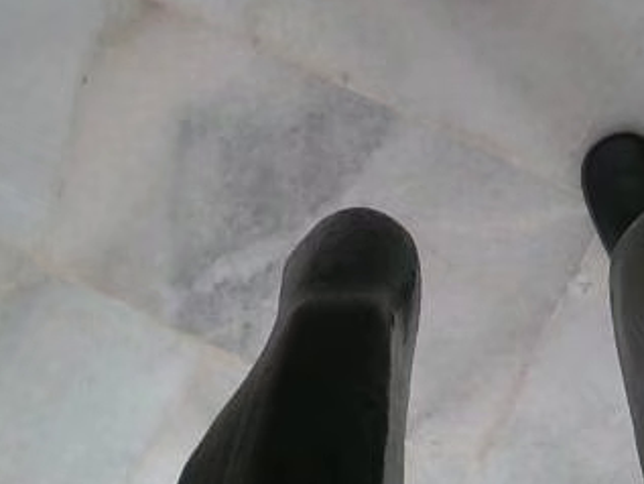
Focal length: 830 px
Calculate the distance from the point at <380, 200> to the point at <573, 403>. Answer in centimeters. Write numbers in words.
Twenty-one centimetres
Checking: how far is the point at <112, 177> from my camera right now, in centimeters? Write numbers in words.
Sixty-eight centimetres
nearer the camera? the point at <517, 253> or the point at <106, 440>
The point at <517, 253>
What's the camera depth reading for the point at <476, 208>, in centimeters? Write numbers in words.
Sixty centimetres
